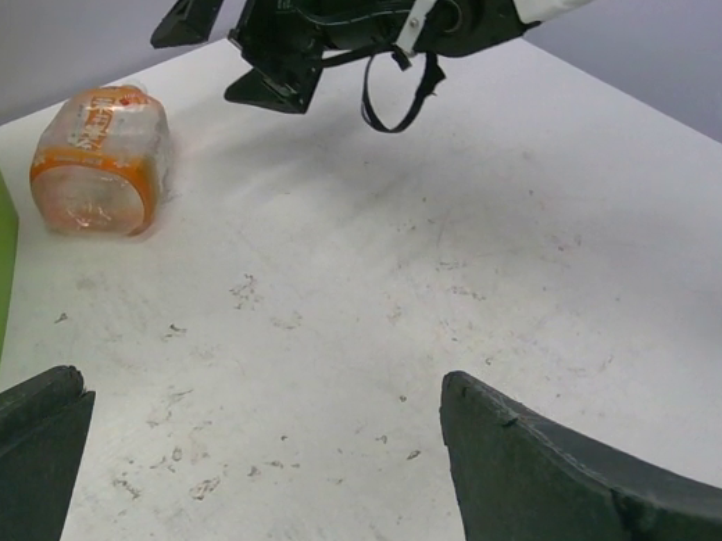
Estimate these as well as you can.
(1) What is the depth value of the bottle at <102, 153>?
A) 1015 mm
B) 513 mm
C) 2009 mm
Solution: B)
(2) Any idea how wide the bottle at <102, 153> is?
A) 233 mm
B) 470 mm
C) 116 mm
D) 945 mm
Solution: C)
